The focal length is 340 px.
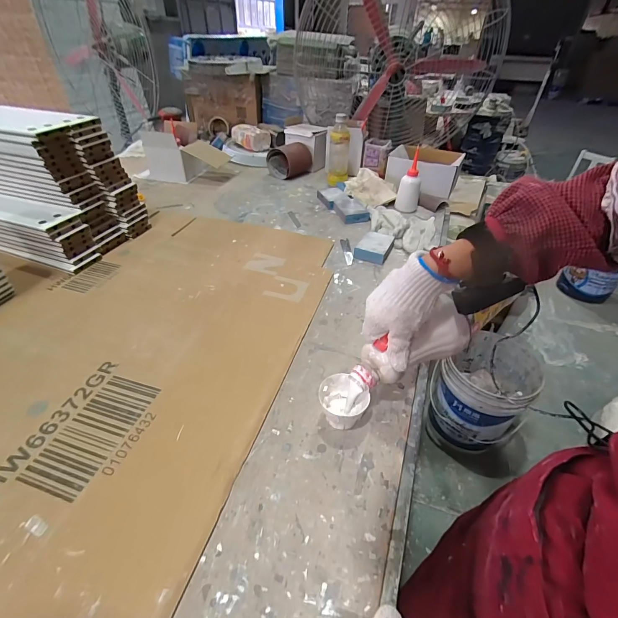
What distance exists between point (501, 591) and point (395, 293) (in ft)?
0.920

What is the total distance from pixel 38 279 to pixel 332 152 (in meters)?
0.840

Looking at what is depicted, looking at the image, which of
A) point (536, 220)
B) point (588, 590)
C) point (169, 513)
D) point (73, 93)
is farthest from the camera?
point (73, 93)

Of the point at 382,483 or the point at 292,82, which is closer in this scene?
the point at 382,483

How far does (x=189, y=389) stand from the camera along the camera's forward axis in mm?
472

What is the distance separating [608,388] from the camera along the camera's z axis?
4.962 feet

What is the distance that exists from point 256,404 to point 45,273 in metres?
0.539

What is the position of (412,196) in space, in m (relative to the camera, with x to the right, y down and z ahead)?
(0.294, -0.320, 0.955)

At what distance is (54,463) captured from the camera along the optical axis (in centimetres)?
38.9

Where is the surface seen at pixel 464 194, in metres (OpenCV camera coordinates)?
(0.806, -0.594, 1.736)

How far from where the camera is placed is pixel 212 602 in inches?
12.14

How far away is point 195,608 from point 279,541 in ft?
0.294

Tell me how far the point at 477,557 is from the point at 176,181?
3.875 feet

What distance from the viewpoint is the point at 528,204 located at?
0.313 m

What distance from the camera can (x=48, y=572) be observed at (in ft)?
1.024

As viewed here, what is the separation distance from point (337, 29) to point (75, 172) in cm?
131.8

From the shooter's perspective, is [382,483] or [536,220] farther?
[382,483]

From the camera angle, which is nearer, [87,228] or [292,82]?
[87,228]

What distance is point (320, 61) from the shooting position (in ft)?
4.092

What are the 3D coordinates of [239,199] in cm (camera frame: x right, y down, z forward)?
(-20.9, -33.0, 100.7)

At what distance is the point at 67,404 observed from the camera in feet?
1.469

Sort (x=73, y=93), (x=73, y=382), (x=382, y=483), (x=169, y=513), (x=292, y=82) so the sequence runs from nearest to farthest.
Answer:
(x=169, y=513) → (x=382, y=483) → (x=73, y=382) → (x=292, y=82) → (x=73, y=93)

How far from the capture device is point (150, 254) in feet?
2.428
